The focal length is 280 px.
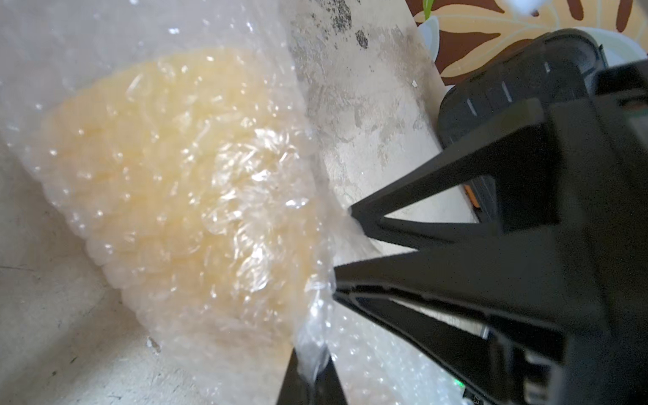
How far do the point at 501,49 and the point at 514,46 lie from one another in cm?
1.5

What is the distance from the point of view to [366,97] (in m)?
0.284

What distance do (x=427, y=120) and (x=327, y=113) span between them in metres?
0.170

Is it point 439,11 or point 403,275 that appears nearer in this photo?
point 403,275

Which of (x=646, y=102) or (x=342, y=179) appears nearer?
(x=646, y=102)

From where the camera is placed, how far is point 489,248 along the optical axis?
7.1cm

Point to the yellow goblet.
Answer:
(177, 181)

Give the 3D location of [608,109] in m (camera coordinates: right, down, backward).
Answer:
(0.078, -0.024, -0.083)

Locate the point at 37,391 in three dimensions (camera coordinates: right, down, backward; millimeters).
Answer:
(-113, 70, -106)

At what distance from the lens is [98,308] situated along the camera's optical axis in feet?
0.400

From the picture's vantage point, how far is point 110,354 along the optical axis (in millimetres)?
122

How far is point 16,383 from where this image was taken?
103mm

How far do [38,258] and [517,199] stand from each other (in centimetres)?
18.9

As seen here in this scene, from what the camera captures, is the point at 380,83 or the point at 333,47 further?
the point at 380,83

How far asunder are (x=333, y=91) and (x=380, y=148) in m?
0.069

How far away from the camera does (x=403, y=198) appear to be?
11.9 cm

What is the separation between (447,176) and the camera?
108mm

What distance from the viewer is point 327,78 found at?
0.826 feet
